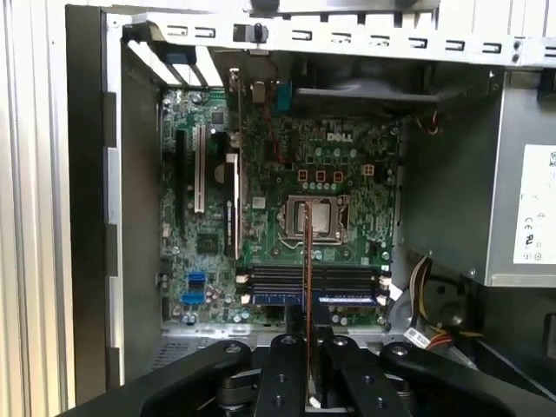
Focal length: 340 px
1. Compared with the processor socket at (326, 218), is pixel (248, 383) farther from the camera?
Nope.
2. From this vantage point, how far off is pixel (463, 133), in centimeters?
25.8 cm.
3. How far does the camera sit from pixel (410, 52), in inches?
7.6 in.
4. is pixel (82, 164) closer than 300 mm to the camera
Yep.
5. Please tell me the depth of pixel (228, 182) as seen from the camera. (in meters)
0.289 m.
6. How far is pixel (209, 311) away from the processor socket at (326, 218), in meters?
0.159 m.
